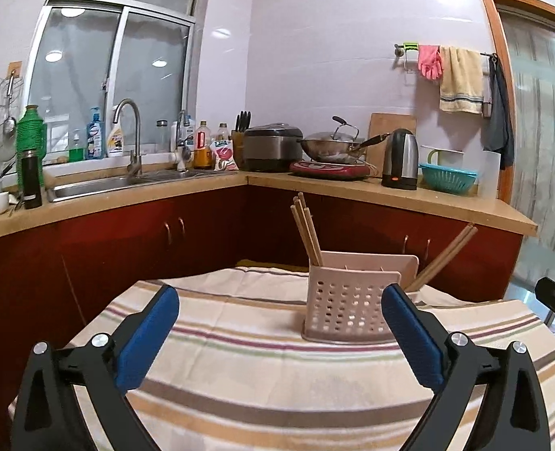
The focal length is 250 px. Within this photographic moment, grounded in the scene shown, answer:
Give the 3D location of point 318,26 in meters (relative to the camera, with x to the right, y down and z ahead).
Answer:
(0.260, -1.289, 1.214)

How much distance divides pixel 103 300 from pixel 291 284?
0.587 meters

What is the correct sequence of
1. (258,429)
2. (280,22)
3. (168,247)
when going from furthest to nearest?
(280,22) > (168,247) > (258,429)

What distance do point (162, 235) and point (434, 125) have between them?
1326 mm

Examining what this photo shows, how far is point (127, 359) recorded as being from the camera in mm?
64

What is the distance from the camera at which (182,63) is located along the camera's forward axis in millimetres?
1366

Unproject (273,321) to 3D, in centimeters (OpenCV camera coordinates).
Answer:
(-0.8, 17.9, 44.0)

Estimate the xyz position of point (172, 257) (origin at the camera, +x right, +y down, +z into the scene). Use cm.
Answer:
(-37.0, 11.6, 81.9)

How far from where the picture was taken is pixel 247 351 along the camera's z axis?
361mm

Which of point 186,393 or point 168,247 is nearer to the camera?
point 186,393

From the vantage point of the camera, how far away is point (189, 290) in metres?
0.539

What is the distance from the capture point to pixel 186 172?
1137mm

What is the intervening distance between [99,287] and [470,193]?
149.4 cm

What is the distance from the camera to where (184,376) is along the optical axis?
0.295 metres

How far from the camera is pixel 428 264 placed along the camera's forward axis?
2.274 feet

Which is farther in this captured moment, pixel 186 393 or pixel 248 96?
pixel 248 96

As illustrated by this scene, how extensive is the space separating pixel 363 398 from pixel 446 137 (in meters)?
1.234

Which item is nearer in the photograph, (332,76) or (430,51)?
(430,51)

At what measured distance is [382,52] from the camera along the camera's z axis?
1.051 meters

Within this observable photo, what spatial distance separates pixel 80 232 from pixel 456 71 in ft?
5.253

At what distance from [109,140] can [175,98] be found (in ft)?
1.961

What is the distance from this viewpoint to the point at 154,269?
763 mm

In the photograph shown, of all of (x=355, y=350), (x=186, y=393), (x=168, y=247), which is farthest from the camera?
(x=168, y=247)
